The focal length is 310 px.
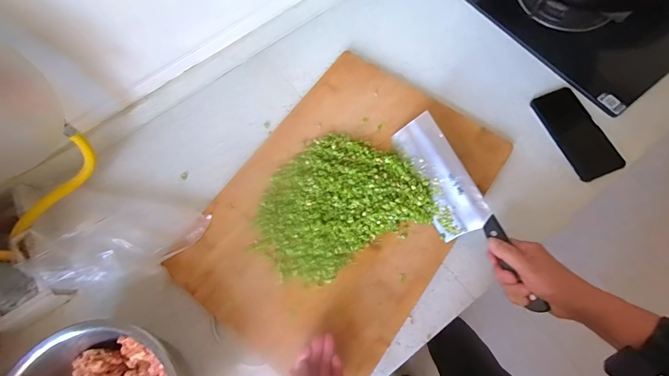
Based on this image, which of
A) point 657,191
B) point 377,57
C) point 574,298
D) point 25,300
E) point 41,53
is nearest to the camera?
point 574,298

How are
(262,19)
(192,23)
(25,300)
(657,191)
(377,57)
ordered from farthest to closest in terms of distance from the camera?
(657,191)
(262,19)
(377,57)
(192,23)
(25,300)

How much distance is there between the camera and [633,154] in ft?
5.06

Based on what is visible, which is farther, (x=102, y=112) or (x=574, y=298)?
(x=102, y=112)

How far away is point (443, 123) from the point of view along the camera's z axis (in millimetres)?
520

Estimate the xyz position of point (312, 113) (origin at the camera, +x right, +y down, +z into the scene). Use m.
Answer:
(-0.039, -0.131, 0.543)

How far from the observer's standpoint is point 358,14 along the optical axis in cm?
62.6

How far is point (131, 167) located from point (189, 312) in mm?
255

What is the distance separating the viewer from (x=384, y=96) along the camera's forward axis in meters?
0.54

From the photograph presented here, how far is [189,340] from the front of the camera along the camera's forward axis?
0.46 metres

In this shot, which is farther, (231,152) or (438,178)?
(231,152)

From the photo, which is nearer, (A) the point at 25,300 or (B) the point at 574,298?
(B) the point at 574,298

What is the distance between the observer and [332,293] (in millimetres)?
452

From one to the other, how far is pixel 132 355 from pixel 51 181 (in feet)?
1.17

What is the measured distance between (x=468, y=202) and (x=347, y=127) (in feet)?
0.75

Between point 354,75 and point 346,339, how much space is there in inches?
17.23

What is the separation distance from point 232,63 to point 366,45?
0.26 metres

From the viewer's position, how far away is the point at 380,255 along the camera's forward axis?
0.47 metres

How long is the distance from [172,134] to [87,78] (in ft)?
0.45

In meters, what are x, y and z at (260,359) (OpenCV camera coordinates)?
(-0.108, 0.250, 0.453)

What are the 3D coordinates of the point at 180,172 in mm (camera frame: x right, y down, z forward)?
(-266, -27, 535)

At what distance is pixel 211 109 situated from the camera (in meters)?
0.57

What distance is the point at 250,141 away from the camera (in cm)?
56.6
